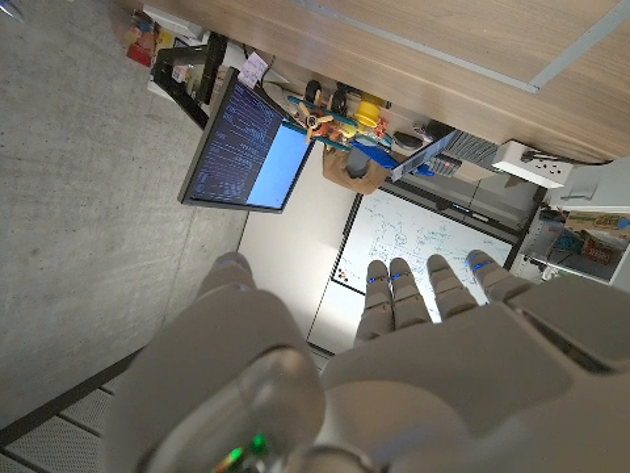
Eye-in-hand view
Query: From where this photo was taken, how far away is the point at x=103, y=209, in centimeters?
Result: 139.5 centimeters.
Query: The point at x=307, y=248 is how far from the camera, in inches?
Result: 102.8 inches.
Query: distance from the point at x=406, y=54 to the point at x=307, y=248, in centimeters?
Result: 217.8 centimeters.
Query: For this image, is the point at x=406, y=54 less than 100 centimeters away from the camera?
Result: Yes.
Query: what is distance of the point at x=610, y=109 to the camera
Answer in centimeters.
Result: 36.4 centimeters.
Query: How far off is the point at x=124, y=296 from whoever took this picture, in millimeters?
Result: 1690 millimeters.
